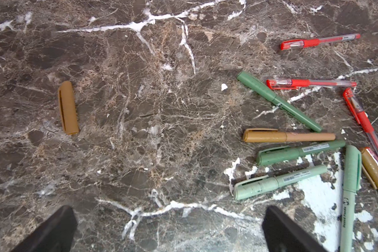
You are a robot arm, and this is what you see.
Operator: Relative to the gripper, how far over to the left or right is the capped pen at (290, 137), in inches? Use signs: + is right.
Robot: 6.6
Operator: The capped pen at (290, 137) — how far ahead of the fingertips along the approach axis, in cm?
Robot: 15.4
